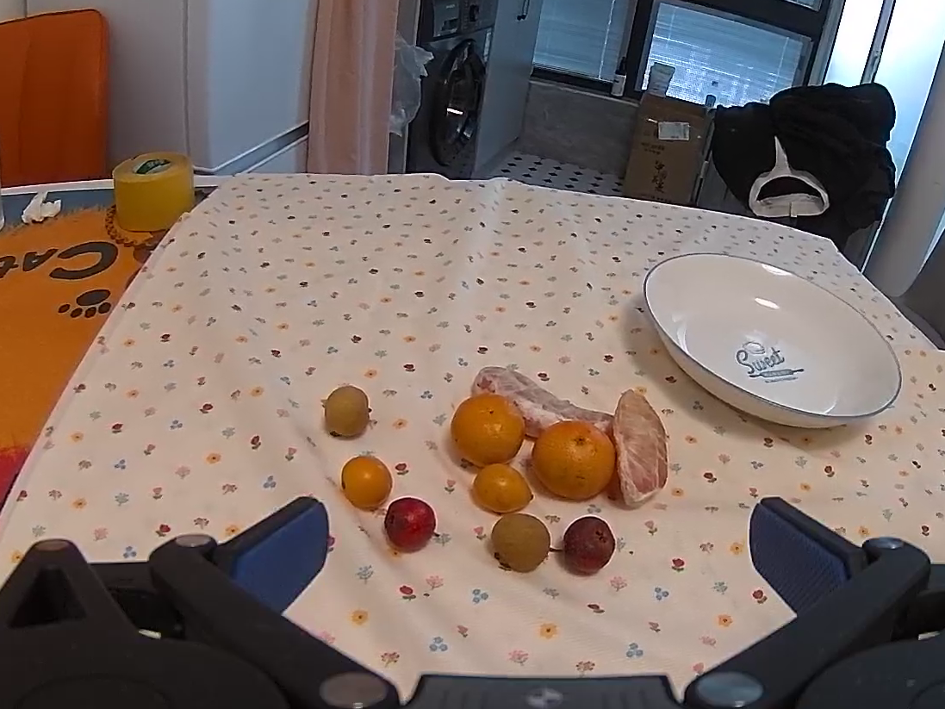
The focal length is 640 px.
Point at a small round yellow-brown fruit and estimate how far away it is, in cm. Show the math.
Position in the image: (345, 407)
Endpoints: (346, 385), (346, 438)
Span in the image = 438 - 385 = 53 px
Actual span ~ 2.9 cm
Depth = focal length * actual span / span in the image = 640 * 2.9 / 53 = 35.0 cm
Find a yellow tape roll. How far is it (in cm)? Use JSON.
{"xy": [153, 185], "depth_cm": 47.6}
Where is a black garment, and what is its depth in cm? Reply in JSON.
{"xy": [833, 131], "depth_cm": 124.3}
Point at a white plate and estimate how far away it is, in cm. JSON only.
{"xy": [761, 337], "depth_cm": 49.6}
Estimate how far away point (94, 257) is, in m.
0.45
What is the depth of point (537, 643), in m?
0.26
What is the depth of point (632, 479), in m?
0.32
